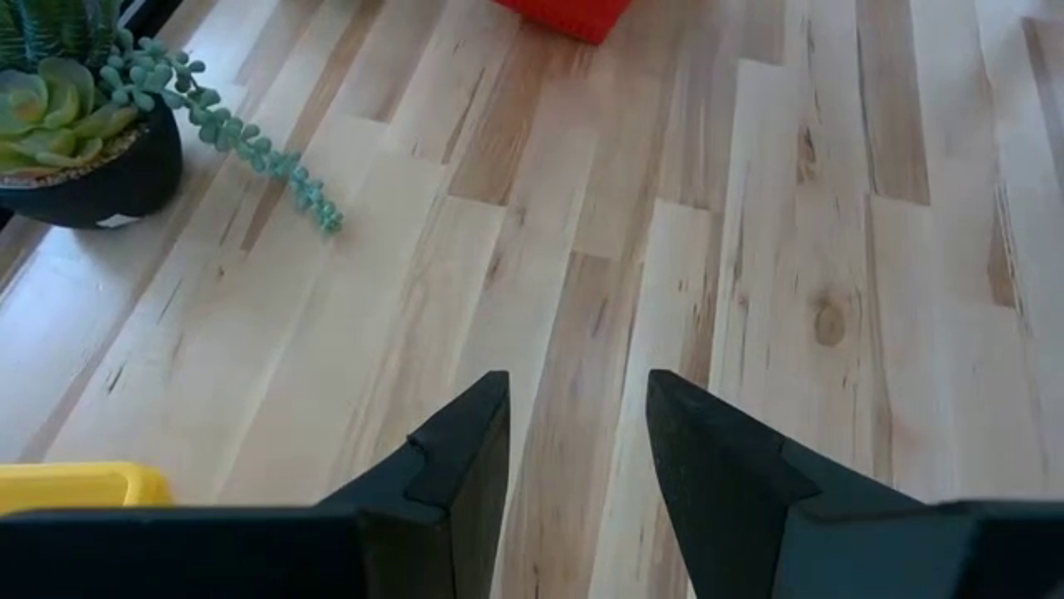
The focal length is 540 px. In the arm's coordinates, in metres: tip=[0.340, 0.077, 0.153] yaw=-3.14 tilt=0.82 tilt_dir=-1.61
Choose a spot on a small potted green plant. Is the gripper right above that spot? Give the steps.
Small potted green plant: pixel (97, 84)
Going straight down, the gripper lands at: (544, 502)
Error right in the image ≈ -0.226 m
Error up in the image ≈ 0.185 m
Image right, in the arm's axes = (cos(yaw), sin(yaw)) = (cos(-3.14), sin(-3.14)) = (-1.000, -0.002)
Image up, in the arm's axes = (-sin(yaw), cos(yaw)) = (0.002, -1.000)
Move = error right * image right + error up * image up = -0.226 * (-1.000, -0.002) + 0.185 * (0.002, -1.000) = (0.226, -0.185) m
New position = tip + move = (0.340, 0.077) + (0.226, -0.185) = (0.566, -0.108) m
Distance to move = sqrt(0.226^2 + (-0.185)^2) = 0.292 m
Lined up (within 0.02 m)? 0.292 >= 0.02, so no
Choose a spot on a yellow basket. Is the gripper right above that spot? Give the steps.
Yellow basket: pixel (108, 483)
Going straight down, the gripper lands at: (544, 502)
Error right in the image ≈ -0.159 m
Error up in the image ≈ -0.003 m
Image right, in the arm's axes = (cos(yaw), sin(yaw)) = (cos(-3.14), sin(-3.14)) = (-1.000, -0.002)
Image up, in the arm's axes = (-sin(yaw), cos(yaw)) = (0.002, -1.000)
Move = error right * image right + error up * image up = -0.159 * (-1.000, -0.002) + (-0.003) * (0.002, -1.000) = (0.159, 0.003) m
New position = tip + move = (0.340, 0.077) + (0.159, 0.003) = (0.499, 0.080) m
Distance to move = sqrt(0.159^2 + 0.003^2) = 0.159 m
Lined up (within 0.02 m)? 0.159 >= 0.02, so no
